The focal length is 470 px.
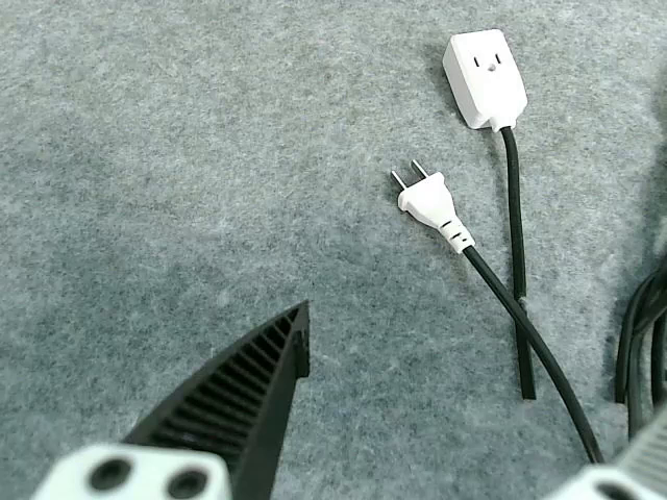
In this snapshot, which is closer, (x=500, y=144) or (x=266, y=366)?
(x=266, y=366)

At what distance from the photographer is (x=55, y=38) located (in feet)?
0.87

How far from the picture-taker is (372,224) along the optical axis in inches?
8.87

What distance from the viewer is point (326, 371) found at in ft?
0.65

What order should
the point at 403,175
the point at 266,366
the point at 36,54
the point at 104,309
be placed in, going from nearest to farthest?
the point at 266,366, the point at 104,309, the point at 403,175, the point at 36,54

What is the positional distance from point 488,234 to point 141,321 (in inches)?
6.41

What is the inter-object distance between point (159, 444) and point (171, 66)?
9.14 inches

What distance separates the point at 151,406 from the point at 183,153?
0.399 feet

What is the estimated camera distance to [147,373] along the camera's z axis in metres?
0.20

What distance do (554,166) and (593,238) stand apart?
42 mm

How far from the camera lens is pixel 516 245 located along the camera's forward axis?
21.8 cm

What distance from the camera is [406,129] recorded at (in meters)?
0.25

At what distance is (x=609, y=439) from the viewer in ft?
0.63

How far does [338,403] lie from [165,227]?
0.372 ft

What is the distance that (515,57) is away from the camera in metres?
0.27

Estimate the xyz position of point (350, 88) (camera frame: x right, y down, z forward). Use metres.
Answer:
(0.010, -0.089, 0.257)

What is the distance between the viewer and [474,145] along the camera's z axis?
244mm

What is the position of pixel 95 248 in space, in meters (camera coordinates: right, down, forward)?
(-0.109, -0.001, 0.218)

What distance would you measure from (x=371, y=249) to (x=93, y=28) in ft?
0.68

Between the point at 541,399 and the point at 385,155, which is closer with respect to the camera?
the point at 541,399

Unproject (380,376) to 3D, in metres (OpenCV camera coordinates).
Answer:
(0.020, 0.053, 0.198)

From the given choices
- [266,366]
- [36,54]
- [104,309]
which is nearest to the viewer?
[266,366]

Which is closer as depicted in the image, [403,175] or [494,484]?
[494,484]
